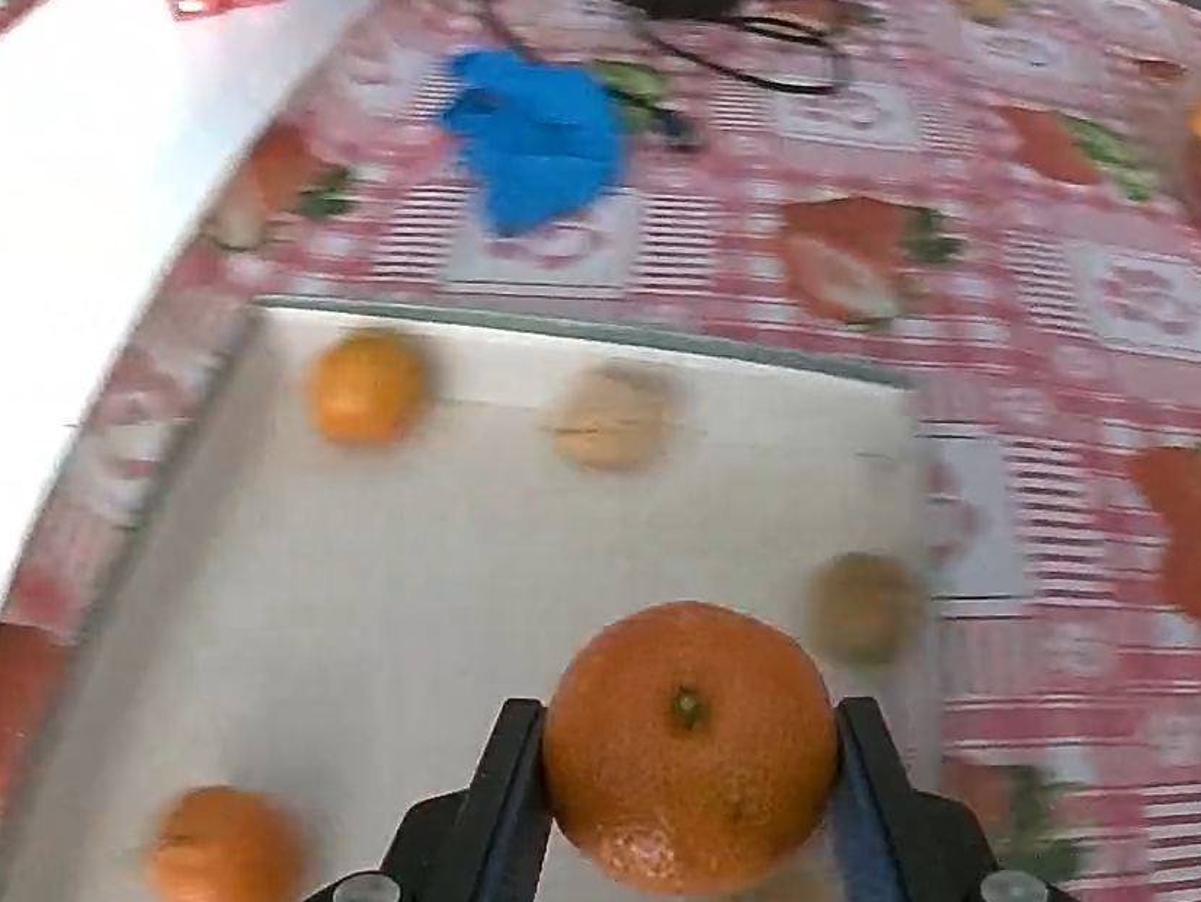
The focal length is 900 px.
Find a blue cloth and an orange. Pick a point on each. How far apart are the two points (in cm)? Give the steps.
Blue cloth: pixel (534, 128), depth ≈ 36.3 cm
Orange: pixel (688, 752), depth ≈ 9.8 cm
Offset in the image plane ≈ 20.2 cm
Depth offset = 36.3 - 9.8 = 26.5 cm
Distance = √(offset in the image plane² + depth offset²) = √(20.2² + 26.5²) = 33.3 cm
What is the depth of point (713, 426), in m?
0.275
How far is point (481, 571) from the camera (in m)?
0.243
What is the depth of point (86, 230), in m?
1.208
